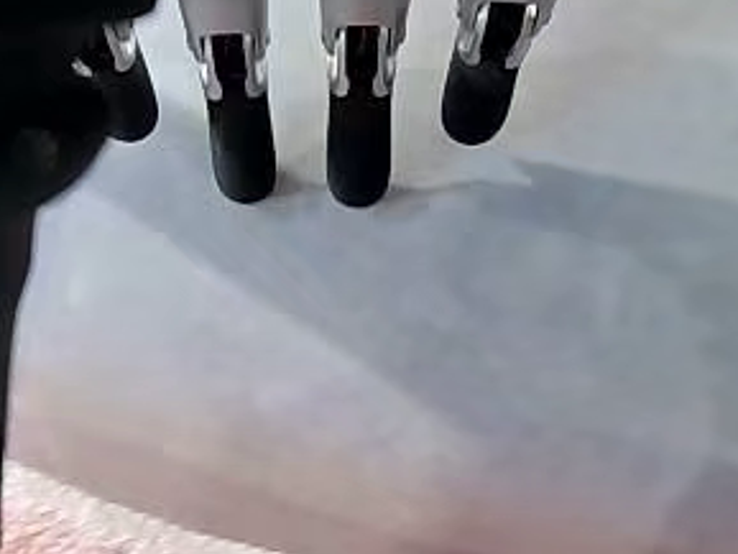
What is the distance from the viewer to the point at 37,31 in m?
0.053

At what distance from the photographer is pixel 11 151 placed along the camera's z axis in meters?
0.055

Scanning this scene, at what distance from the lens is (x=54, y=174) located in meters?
0.061

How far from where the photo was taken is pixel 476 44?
0.569 ft
